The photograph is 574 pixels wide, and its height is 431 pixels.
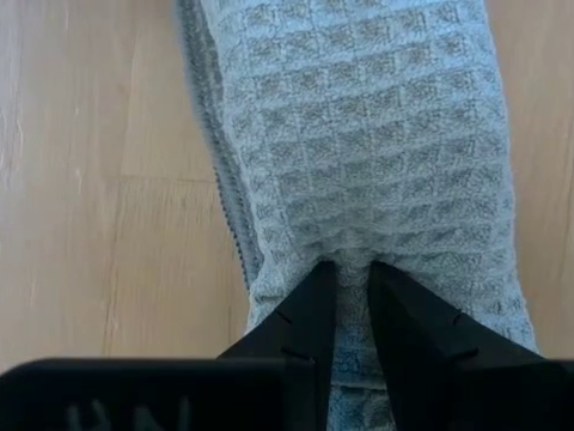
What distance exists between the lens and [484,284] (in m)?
0.09

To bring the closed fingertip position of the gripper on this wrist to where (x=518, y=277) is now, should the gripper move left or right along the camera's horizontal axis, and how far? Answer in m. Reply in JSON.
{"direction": "right", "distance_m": 0.042}

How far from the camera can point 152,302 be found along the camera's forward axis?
125 mm

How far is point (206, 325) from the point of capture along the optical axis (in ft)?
0.39

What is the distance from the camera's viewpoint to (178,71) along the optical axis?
0.12m

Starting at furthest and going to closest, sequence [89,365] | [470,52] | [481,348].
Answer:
[470,52] → [481,348] → [89,365]

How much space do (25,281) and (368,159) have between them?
12.5 centimetres

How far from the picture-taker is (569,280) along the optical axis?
0.09 m

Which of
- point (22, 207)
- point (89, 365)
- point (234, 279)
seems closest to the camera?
point (89, 365)

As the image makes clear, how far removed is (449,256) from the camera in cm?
9.0

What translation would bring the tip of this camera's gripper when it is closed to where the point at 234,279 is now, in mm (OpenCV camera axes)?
(-33, -1, 9)

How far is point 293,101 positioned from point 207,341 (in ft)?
0.25

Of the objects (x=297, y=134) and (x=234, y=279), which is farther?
(x=234, y=279)

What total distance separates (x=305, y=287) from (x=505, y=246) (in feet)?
0.16

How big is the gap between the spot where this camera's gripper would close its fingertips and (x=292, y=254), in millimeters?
22

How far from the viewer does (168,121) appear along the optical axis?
12.2 centimetres

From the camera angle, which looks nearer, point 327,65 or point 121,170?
point 327,65

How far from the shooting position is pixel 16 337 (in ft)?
0.46

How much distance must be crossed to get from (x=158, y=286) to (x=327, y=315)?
0.07m

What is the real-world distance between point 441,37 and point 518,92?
2.6 cm

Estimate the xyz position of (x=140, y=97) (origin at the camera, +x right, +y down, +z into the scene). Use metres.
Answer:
(-0.045, -0.037, 0.124)

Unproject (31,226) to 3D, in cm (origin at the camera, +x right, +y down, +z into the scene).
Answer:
(-8.7, 0.4, 13.7)

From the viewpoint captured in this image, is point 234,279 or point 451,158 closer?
point 451,158

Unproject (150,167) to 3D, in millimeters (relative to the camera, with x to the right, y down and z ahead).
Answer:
(-42, -15, 124)

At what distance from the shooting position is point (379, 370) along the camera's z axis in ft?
0.30

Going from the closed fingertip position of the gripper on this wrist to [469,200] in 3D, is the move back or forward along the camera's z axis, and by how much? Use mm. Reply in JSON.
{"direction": "back", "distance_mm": 21}
